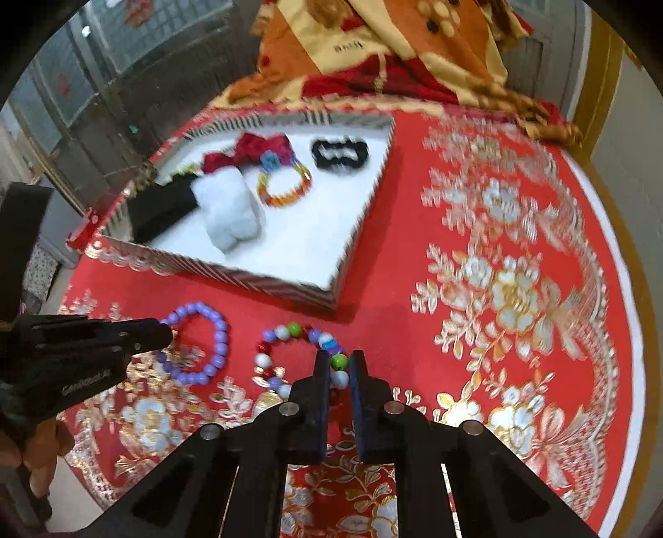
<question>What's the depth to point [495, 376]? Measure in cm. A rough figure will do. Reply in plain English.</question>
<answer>14 centimetres, roughly.</answer>
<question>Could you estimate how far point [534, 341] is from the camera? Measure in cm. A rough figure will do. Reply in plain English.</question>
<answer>14 centimetres or so.</answer>
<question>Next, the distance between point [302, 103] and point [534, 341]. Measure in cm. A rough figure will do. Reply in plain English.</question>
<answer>My estimate is 46 centimetres.</answer>
